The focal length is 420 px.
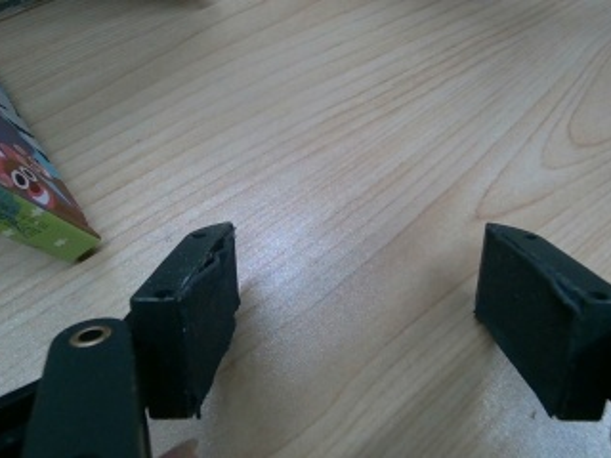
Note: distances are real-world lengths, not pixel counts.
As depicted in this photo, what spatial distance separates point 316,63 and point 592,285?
120 mm

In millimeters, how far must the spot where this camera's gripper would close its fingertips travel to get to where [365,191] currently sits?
22

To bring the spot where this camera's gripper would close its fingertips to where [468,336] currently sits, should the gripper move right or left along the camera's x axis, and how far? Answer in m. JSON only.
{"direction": "right", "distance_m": 0.027}

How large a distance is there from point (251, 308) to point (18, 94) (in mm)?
119

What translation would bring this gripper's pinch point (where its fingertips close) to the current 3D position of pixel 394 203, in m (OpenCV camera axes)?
(0.013, -0.015, 0.008)

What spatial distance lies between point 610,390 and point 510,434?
32 mm

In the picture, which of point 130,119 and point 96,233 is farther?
point 130,119

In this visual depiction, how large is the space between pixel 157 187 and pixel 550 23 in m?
0.164

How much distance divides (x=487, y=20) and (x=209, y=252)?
15.4cm

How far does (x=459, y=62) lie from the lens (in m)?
0.152

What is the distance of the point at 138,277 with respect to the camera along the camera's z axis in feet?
0.364

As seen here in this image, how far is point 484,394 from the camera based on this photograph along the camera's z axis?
0.306 feet

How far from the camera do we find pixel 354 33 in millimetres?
162

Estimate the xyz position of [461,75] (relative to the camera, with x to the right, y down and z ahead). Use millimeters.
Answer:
(56, -56, 148)

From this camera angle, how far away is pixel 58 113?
0.143 m

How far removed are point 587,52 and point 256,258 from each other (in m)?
0.147

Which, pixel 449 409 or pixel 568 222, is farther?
pixel 568 222

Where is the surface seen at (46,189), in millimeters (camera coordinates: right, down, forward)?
(-64, -10, 104)

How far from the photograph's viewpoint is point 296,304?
10.6cm

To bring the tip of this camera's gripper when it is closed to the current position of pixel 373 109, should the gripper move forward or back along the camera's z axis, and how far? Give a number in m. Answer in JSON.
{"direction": "forward", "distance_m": 0.027}

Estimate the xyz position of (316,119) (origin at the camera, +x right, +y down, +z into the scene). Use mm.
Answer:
(4, -37, 139)

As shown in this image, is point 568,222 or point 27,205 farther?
point 568,222

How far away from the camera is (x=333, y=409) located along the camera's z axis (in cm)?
9.3

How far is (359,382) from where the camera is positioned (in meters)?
0.095

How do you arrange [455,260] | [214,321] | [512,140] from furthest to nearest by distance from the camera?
[512,140] > [455,260] > [214,321]

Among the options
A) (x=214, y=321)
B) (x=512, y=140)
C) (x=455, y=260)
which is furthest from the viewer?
(x=512, y=140)

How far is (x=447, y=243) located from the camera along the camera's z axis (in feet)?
0.372
